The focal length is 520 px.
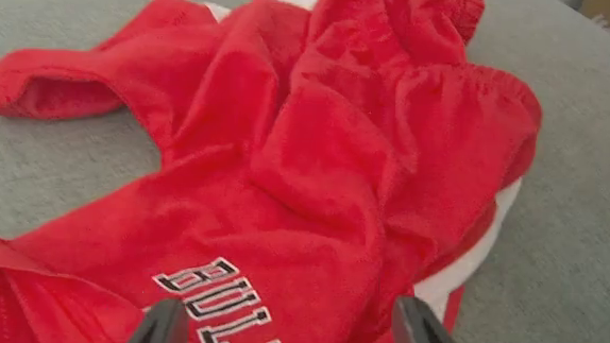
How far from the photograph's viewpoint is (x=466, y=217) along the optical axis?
204 millimetres

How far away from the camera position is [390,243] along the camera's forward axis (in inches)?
7.40

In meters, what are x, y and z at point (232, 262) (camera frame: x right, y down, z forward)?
(-0.027, 0.034, 0.190)

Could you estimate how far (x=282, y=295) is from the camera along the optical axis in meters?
0.178

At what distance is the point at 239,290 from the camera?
181 mm

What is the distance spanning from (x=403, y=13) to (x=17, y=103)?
0.672 ft

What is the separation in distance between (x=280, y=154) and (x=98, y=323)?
9.1cm

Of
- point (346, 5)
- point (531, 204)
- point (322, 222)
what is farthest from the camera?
point (346, 5)

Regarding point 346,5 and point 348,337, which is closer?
point 348,337

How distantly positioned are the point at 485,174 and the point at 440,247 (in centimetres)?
4.2

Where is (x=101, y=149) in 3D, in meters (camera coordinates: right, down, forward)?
(-0.092, -0.010, 0.240)

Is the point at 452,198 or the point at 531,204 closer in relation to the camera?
the point at 452,198

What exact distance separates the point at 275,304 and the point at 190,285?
0.105 feet

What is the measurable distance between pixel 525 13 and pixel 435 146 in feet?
1.027

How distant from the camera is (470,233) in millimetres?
208

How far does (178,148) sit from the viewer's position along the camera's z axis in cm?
22.5

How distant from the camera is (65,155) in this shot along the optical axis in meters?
0.233

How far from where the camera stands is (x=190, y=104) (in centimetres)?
23.4

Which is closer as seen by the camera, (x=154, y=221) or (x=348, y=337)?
(x=348, y=337)

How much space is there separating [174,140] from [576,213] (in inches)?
8.20

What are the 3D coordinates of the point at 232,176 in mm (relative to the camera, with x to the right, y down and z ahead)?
(-30, 3, 218)

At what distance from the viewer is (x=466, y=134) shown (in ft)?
0.753

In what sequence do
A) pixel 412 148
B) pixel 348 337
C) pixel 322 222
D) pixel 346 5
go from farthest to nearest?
pixel 346 5 → pixel 412 148 → pixel 322 222 → pixel 348 337
